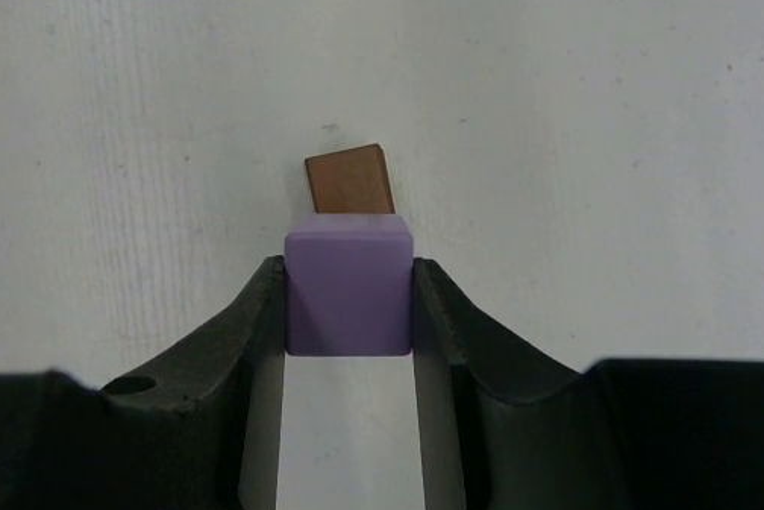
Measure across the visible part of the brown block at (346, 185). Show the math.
True span ≈ 3.0 cm
Endpoints: (312, 192), (387, 177)
Apparent span = √((387 - 312)² + (192 - 177)²) = 76 px
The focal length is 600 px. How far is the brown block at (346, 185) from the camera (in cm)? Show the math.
Depth = focal length · true span / apparent span = 600 · 3.0 / 76 = 23.7 cm
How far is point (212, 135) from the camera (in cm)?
27.3
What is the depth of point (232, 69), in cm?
27.4
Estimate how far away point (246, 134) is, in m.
0.28
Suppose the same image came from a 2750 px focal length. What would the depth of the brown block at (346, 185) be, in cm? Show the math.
Depth = focal length · true span / apparent span = 2750 · 3.0 / 76 = 108.6 cm
